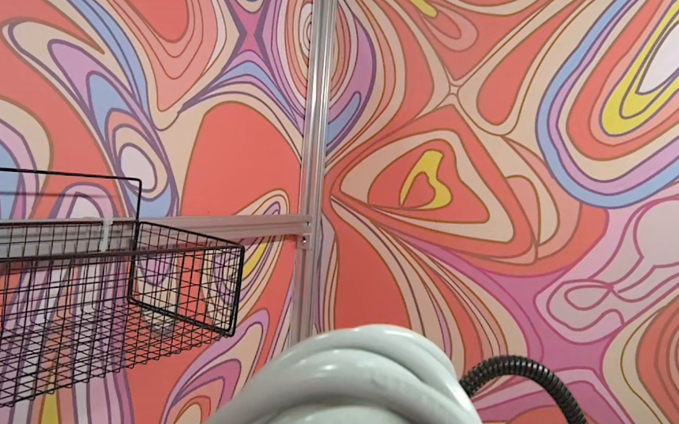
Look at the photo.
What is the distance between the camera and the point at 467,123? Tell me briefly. Close to 81.9 centimeters.
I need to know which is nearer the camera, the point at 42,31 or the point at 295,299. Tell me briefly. The point at 42,31 is the nearer one.
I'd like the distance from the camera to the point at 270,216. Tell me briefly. Somewhere near 83.5 centimeters.
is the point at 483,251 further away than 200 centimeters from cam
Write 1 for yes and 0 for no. 0
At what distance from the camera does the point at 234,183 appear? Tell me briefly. Looks like 78.1 centimeters.
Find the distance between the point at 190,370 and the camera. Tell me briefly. It's about 72.9 centimeters away.
